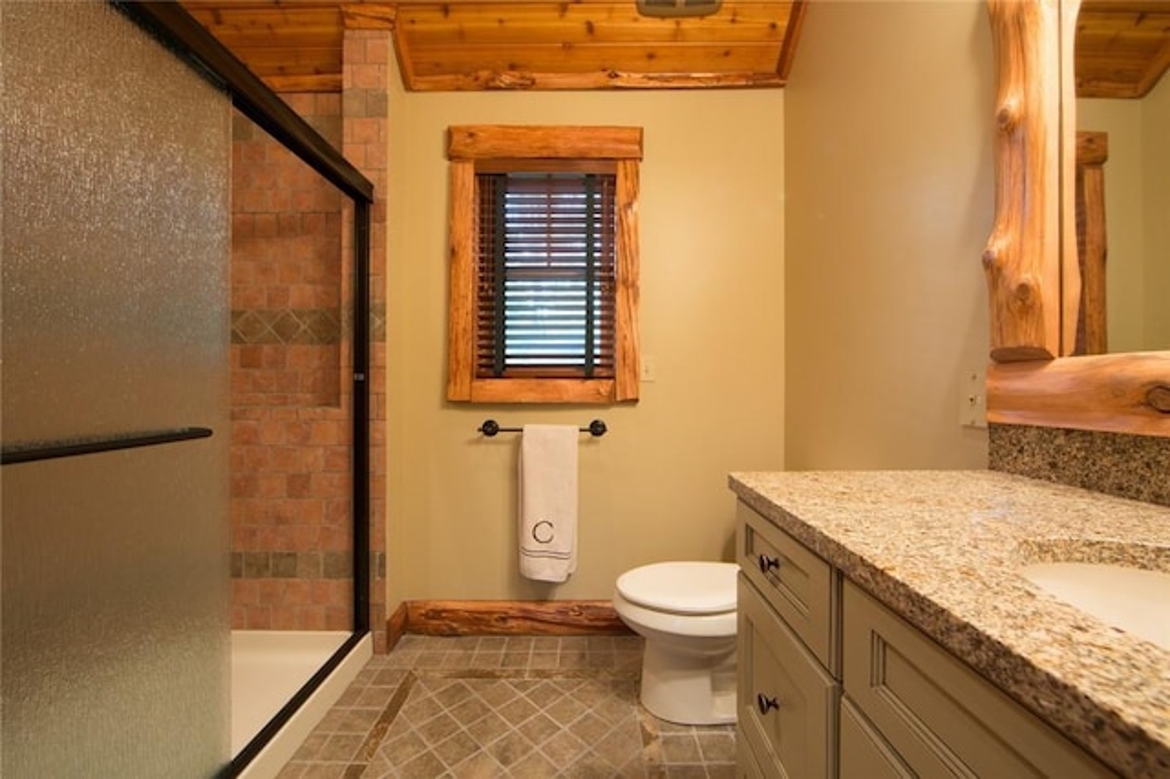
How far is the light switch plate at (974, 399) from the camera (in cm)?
101.3
